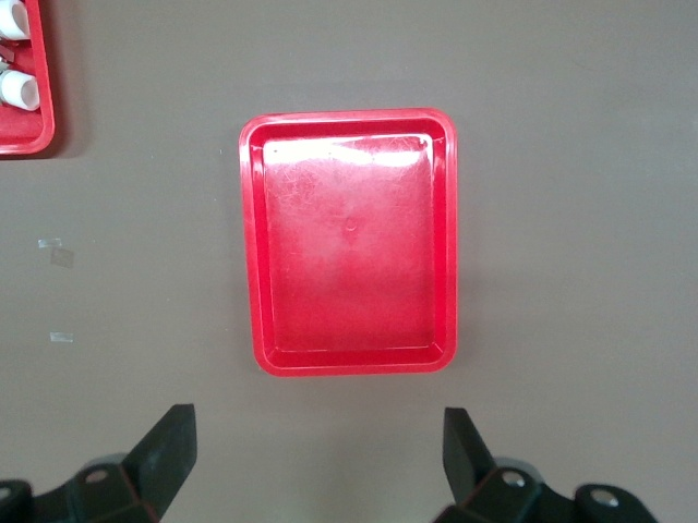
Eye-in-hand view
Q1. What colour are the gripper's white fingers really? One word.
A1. Black

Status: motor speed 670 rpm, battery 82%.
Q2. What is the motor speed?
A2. 670 rpm

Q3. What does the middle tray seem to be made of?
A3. Shiny plastic

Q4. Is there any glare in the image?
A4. Yes, bright light reflects off the shiny surface near the top of the central tray.

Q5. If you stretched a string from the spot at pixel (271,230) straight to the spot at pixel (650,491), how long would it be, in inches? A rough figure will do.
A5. approximately 26 in

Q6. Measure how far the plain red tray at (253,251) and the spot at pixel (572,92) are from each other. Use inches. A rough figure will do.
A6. approximately 18 in

